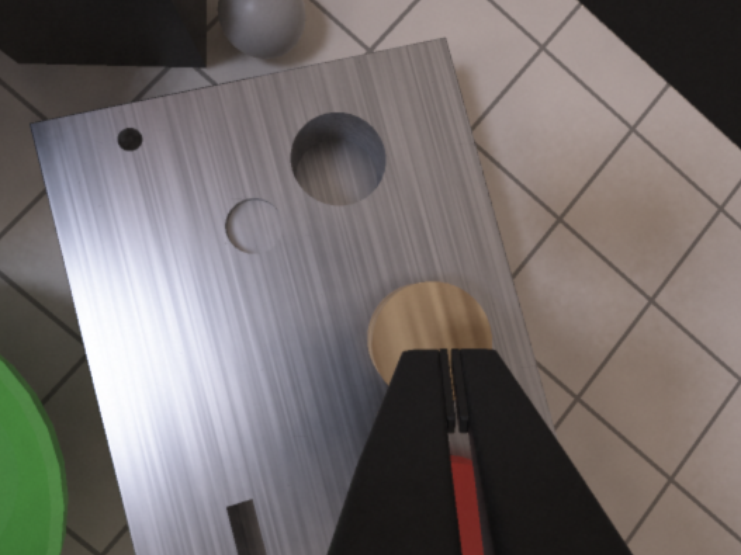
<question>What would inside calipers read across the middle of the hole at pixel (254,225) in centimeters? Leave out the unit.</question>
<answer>1.6</answer>
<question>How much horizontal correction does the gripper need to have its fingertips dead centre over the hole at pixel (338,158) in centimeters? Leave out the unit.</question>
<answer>5.6</answer>
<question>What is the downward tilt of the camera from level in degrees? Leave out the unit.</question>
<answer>85</answer>
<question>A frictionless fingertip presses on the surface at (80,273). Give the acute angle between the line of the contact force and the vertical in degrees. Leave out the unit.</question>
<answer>0</answer>
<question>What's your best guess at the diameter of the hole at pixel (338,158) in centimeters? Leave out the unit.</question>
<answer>2.8</answer>
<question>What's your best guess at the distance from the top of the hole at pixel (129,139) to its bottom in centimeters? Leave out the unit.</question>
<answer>1.0</answer>
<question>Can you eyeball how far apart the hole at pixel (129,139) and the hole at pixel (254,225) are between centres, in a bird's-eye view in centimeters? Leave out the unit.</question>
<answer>4.1</answer>
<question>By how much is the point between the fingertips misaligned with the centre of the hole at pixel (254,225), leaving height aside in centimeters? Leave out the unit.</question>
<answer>5.5</answer>
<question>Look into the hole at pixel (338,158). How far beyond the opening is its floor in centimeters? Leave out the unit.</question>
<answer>2.9</answer>
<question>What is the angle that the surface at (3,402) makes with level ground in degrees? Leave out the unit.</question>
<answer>41</answer>
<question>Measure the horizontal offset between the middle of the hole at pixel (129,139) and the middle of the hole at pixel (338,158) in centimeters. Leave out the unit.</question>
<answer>5.8</answer>
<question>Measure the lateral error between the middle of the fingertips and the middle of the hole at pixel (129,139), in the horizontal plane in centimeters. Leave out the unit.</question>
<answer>9.7</answer>
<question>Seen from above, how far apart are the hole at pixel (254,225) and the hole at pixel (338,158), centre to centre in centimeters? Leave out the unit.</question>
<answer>3.1</answer>
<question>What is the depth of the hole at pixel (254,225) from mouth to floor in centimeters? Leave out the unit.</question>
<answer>0.3</answer>
